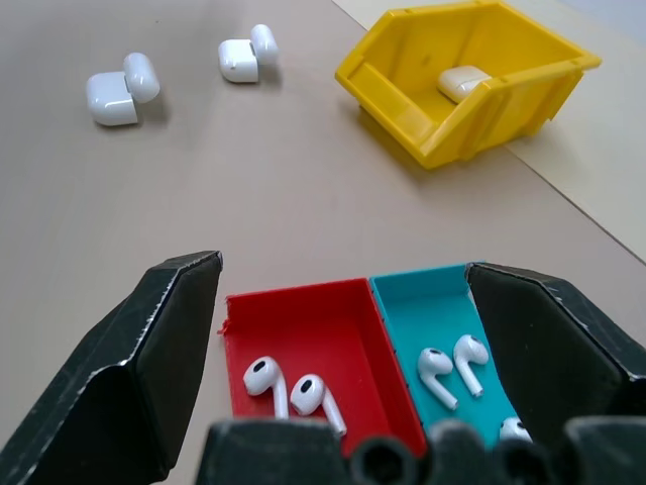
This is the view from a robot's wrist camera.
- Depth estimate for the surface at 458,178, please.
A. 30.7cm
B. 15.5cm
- A
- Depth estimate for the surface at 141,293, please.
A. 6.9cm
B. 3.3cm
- A
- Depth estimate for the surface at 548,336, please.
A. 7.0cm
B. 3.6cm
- A
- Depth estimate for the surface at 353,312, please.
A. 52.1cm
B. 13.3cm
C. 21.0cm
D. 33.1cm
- C
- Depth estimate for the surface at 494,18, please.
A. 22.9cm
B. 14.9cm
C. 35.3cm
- C
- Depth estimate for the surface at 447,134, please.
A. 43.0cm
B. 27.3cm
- B
